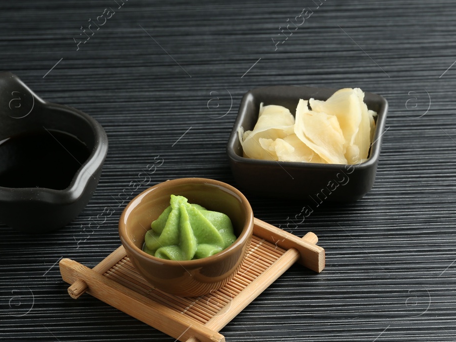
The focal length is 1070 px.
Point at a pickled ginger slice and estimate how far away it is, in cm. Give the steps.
Position in the image: (320, 133)
Edges: (297, 107), (346, 163)
Apparent size = √((346 − 297)² + (163 − 107)²) = 74 px
Real size ≈ 4.0 cm
Distance = focal length × real size ÷ apparent size = 1070 × 4.0 ÷ 74 = 57.8 cm
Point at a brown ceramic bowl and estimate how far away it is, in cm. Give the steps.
Position in the image: (195, 268)
Edges: (122, 243), (252, 228)
Apparent size = √((252 − 122)² + (243 − 228)²) = 131 px
Real size ≈ 6.3 cm
Distance = focal length × real size ÷ apparent size = 1070 × 6.3 ÷ 131 = 51.5 cm
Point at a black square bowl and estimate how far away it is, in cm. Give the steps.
Position in the image: (300, 171)
Edges: (230, 140), (377, 167)
Apparent size = √((377 − 230)² + (167 − 140)²) = 149 px
Real size ≈ 8.0 cm
Distance = focal length × real size ÷ apparent size = 1070 × 8.0 ÷ 149 = 57.4 cm
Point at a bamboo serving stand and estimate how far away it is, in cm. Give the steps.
Position in the image: (199, 309)
Edges: (73, 297), (322, 268)
Apparent size = √((322 − 73)² + (297 − 268)²) = 251 px
Real size ≈ 12.4 cm
Distance = focal length × real size ÷ apparent size = 1070 × 12.4 ÷ 251 = 52.9 cm
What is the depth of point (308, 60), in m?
0.726
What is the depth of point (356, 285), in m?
0.549
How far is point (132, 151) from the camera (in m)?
0.642
